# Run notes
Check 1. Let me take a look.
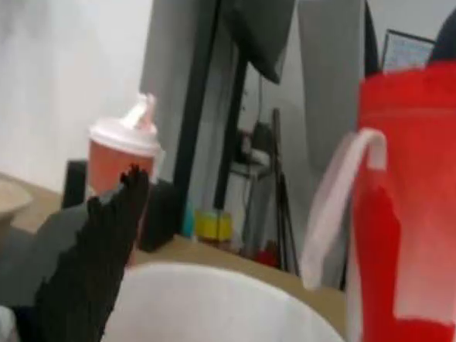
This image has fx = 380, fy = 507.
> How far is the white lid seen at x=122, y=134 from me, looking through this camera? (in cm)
roughly 47.0 cm
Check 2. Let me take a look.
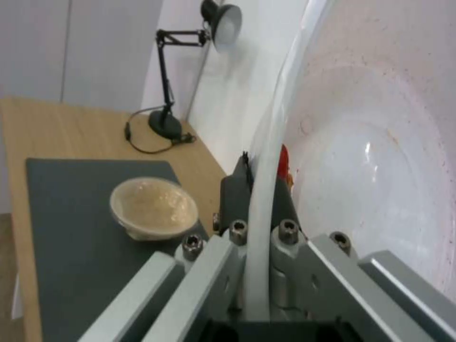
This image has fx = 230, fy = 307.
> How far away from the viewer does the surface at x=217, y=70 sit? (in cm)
roughly 102.9 cm
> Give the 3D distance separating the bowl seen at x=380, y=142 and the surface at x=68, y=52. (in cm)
roughly 128.7 cm
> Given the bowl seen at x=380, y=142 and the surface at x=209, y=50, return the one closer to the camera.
the bowl seen at x=380, y=142
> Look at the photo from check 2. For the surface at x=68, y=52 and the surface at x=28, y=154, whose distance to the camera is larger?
the surface at x=68, y=52
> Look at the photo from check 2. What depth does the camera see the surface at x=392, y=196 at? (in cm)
roughly 19.0 cm
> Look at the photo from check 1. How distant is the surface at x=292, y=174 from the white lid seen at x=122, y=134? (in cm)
roughly 253.5 cm
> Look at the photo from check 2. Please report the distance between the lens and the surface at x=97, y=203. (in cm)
roughly 59.6 cm
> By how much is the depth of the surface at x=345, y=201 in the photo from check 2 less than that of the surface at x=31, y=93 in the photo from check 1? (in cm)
80.2 cm
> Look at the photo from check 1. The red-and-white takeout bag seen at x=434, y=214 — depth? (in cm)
roughly 19.7 cm
